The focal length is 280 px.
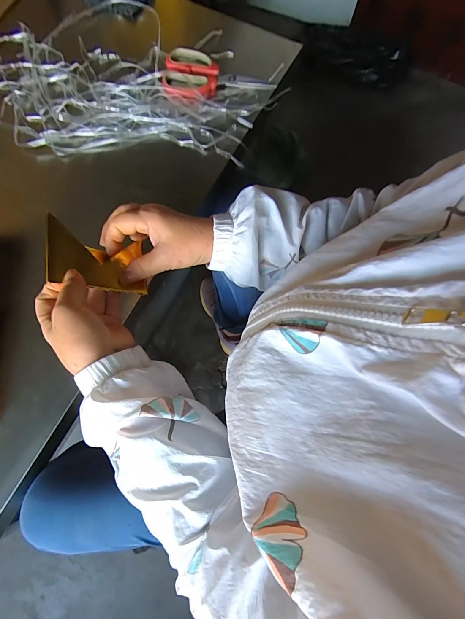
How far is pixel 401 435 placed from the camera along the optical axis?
11.1 centimetres

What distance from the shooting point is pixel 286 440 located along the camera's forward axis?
0.473 feet

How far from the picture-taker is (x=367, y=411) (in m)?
0.13

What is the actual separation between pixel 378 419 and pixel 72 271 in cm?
28.2

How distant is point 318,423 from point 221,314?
1.860ft

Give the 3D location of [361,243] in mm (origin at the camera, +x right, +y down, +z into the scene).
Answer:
(93, -44, 210)

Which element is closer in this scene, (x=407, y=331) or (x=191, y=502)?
(x=407, y=331)

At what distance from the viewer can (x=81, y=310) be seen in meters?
0.24

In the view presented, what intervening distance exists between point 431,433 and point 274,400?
2.86 inches

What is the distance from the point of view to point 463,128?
3.410 ft

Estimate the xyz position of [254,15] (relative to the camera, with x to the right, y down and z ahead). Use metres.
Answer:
(0.087, -1.184, 1.291)

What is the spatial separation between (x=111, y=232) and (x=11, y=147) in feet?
1.06

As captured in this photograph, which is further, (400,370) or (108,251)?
(108,251)

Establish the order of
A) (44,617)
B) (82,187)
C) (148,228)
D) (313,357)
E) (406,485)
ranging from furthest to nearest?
(44,617) > (82,187) > (148,228) > (313,357) > (406,485)

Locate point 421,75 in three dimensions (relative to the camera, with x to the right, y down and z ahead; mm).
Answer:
(681, -824, 1122)

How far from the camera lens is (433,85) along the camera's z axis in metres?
1.12

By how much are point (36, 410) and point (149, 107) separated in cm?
47.9

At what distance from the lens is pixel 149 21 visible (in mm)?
563

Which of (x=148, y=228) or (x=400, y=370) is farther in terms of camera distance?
(x=148, y=228)

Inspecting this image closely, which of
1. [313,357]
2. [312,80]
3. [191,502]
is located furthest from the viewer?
[312,80]

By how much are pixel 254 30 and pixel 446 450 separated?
70.7cm

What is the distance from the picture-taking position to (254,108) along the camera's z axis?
49.2cm

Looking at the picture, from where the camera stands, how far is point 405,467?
0.327ft
